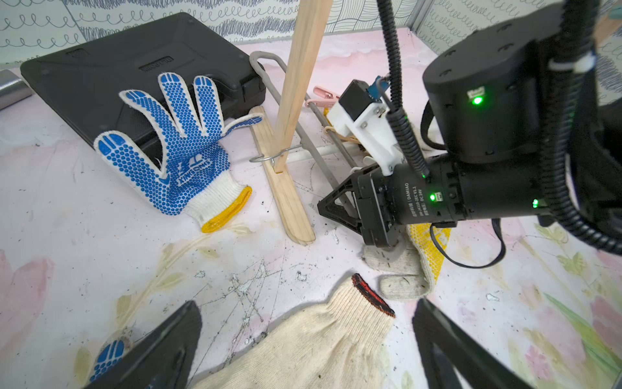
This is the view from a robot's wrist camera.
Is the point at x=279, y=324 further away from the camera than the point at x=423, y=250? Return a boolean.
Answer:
False
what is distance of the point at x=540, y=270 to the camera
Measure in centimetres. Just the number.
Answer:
31.5
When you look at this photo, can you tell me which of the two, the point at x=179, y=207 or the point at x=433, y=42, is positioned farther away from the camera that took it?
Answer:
point at x=433, y=42
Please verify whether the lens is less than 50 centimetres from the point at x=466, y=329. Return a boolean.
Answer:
True
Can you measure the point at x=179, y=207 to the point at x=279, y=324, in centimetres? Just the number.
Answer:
16.5
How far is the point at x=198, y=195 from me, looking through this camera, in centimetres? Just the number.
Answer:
27.0
